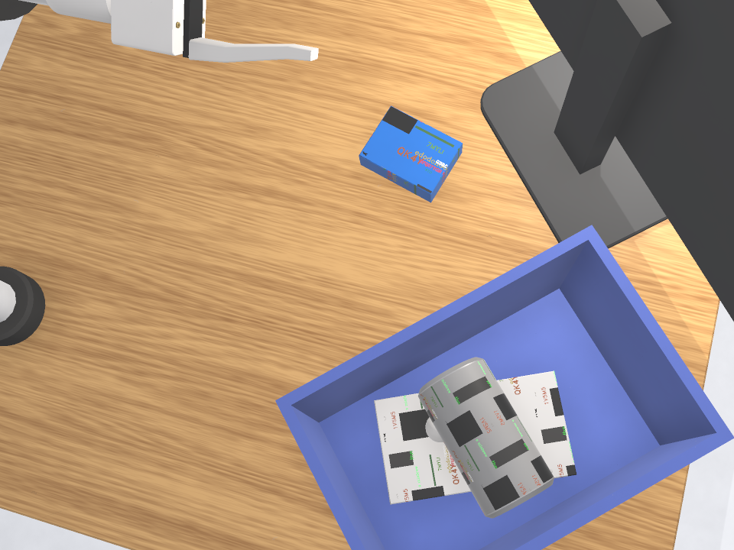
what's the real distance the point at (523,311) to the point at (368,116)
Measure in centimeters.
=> 27.5cm
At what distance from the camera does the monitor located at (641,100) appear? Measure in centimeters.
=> 71.6cm
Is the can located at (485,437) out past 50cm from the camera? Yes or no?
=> Yes
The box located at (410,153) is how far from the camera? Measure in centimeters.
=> 87.0cm
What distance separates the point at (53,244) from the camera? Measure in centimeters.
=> 90.5cm
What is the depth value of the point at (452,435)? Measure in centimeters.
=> 68.3cm
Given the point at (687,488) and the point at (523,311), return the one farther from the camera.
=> The point at (687,488)
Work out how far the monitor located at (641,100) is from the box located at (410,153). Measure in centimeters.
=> 24.7cm
